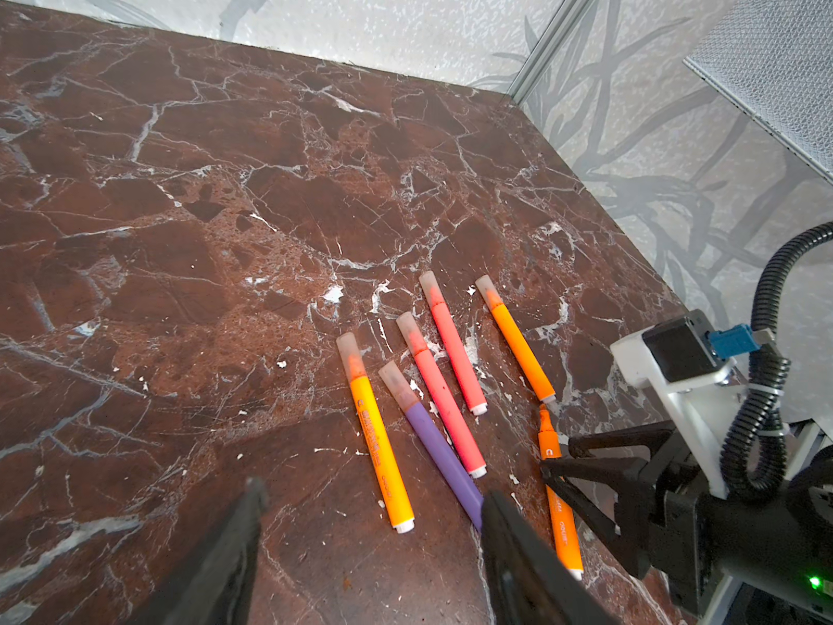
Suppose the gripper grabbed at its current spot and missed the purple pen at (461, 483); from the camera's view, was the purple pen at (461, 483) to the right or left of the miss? right
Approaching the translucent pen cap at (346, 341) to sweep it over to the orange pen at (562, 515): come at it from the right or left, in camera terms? left
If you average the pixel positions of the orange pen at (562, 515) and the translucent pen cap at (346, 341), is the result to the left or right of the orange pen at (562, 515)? left
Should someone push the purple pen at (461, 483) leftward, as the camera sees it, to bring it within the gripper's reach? yes
